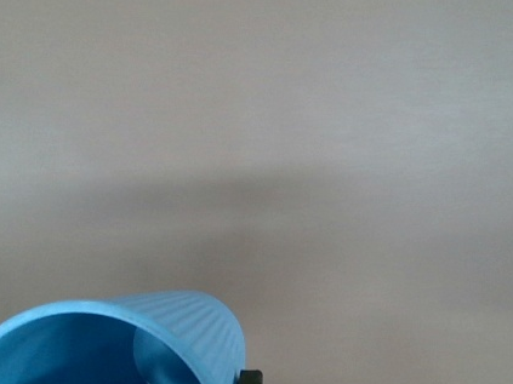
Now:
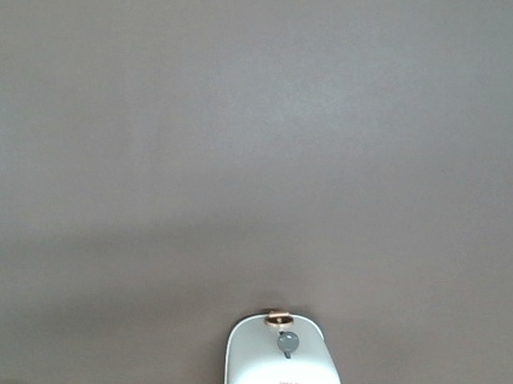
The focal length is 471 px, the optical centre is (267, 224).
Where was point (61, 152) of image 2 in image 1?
[137, 277]
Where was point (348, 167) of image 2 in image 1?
out of view
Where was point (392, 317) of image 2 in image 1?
out of view
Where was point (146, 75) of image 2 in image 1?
[262, 174]
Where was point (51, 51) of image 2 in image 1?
[129, 137]
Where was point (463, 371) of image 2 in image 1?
out of view
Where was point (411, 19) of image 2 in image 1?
out of view
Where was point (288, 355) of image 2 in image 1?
out of view
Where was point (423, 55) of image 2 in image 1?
out of view
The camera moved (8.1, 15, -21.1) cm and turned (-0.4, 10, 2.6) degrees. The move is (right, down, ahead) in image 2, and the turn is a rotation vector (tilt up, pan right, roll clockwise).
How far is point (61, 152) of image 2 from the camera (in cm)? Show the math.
Match in image 1: (137, 277)
Lens distortion: small
With the camera's turn undone = (137, 277) rotated by (0.4, -10, -2.6) degrees = (46, 285)
Parallax in y = 285 − 152 = 133 px
Pixels from centre = 285 − 224 = 61 px
Depth = (focal length × move down − pixels from centre × move ahead) / parallax = (471 × 15 − 61 × (-21.1)) / 133 = (7065 − (-1287.1)) / 133 = 8352.1 / 133 = 62.8 cm
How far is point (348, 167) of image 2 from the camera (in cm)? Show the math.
Match in image 1: out of view, so can't triangulate
Depth ≈ 64.0 cm
